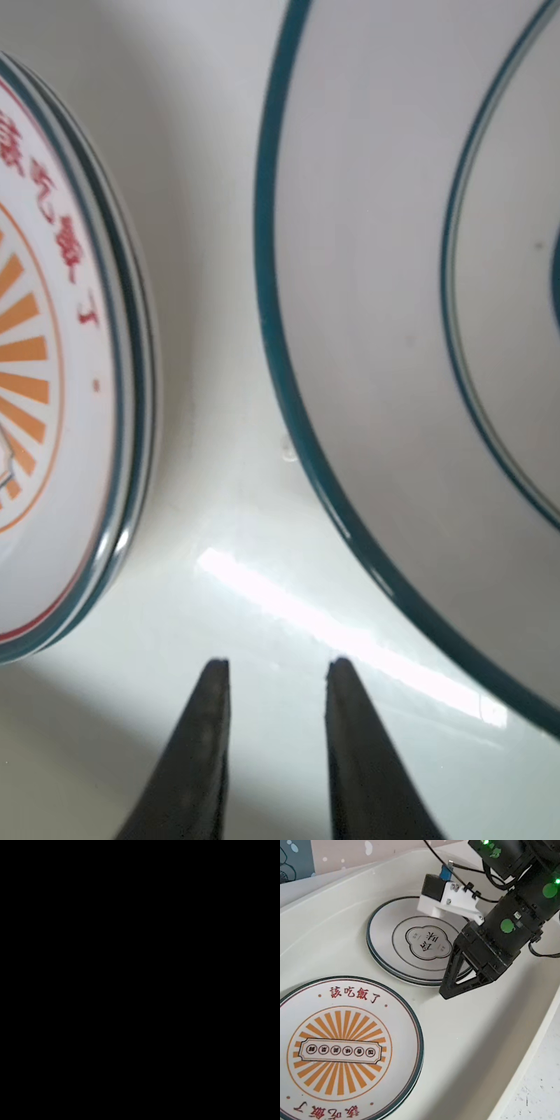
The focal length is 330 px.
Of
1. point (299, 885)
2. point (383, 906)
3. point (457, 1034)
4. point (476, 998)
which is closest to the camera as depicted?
point (457, 1034)

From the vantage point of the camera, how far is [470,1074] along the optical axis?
424 mm

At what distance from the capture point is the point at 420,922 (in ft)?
1.823

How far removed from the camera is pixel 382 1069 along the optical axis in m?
0.391

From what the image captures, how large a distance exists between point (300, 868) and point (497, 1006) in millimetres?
409

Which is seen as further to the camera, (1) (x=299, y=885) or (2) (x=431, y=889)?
(1) (x=299, y=885)

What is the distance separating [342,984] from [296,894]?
0.727 feet

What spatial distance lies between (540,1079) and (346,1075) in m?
0.249

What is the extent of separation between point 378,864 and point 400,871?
0.051 m

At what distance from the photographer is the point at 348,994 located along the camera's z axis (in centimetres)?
44.0

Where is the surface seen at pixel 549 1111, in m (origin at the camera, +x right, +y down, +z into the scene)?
(0.165, 0.155, 0.412)

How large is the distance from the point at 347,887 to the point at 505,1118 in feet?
1.171

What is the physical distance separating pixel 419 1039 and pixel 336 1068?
0.096 metres

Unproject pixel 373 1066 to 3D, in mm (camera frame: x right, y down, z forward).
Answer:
(-50, 90, 392)

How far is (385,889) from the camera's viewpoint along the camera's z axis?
0.552 meters

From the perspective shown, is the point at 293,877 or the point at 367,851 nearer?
the point at 293,877

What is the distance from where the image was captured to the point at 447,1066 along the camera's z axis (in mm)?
427

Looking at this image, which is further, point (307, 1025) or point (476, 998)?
point (476, 998)

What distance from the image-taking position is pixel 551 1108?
416mm

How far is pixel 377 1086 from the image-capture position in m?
0.377

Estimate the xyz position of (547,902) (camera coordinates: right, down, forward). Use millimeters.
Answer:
(139, -79, 344)

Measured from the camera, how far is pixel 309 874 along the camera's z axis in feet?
2.053

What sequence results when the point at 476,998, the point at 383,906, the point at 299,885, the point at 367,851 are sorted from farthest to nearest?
the point at 367,851 → the point at 299,885 → the point at 383,906 → the point at 476,998
